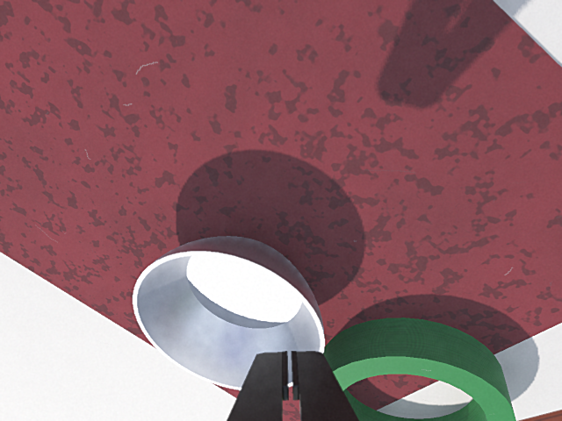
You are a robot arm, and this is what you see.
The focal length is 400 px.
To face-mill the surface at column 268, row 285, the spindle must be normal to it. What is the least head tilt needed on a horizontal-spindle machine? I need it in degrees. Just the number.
90
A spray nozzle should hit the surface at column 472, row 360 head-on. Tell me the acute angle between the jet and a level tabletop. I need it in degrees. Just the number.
0
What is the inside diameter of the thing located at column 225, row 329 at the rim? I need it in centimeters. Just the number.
9
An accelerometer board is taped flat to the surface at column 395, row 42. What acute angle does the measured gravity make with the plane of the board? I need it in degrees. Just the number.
90
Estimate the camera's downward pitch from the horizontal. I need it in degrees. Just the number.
55
